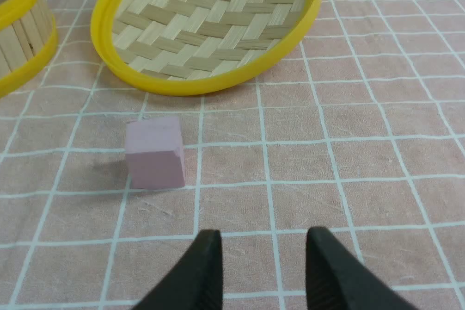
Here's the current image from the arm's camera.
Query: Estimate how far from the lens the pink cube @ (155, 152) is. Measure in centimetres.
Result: 26.4 centimetres
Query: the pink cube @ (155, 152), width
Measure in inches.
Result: 1.4 inches
